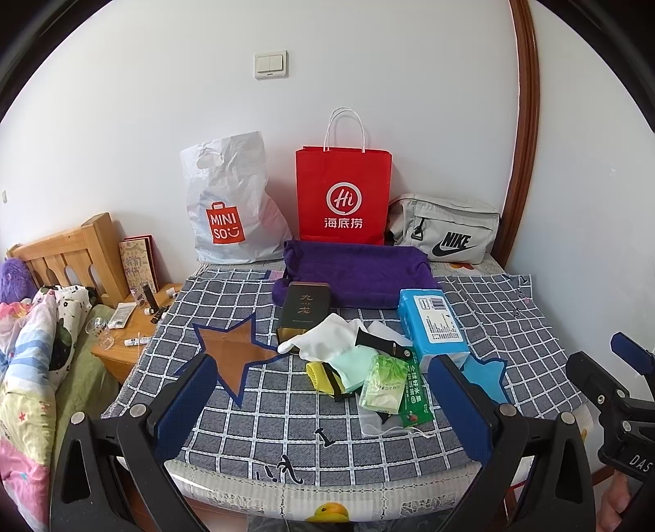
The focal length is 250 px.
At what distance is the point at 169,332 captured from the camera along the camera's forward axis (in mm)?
418

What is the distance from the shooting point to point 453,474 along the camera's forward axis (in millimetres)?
231

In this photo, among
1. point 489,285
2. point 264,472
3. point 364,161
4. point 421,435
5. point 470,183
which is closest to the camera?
point 264,472

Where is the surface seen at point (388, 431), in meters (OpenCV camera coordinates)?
(0.090, 0.203, 0.300)

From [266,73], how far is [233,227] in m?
0.437

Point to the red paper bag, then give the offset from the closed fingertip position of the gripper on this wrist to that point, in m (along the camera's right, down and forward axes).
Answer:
[343, 197], offset (0.048, -0.247, 0.454)

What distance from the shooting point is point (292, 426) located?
30.5 centimetres

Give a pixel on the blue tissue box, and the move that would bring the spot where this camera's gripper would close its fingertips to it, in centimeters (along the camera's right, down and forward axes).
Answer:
(432, 323), offset (18.2, 3.1, 26.0)

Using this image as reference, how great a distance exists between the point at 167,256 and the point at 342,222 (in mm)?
651

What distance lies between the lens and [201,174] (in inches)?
18.12

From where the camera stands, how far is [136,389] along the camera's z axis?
30.6 centimetres

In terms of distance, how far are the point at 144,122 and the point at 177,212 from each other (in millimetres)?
343

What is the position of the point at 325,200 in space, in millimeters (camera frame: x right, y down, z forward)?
(4, -206, 592)

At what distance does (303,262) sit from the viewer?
627mm

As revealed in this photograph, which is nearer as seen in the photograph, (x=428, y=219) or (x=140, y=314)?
(x=428, y=219)

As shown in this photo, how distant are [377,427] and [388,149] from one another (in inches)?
26.35

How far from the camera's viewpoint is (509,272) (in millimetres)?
752

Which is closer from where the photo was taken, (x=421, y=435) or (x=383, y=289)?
(x=421, y=435)

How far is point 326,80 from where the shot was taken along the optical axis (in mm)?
505
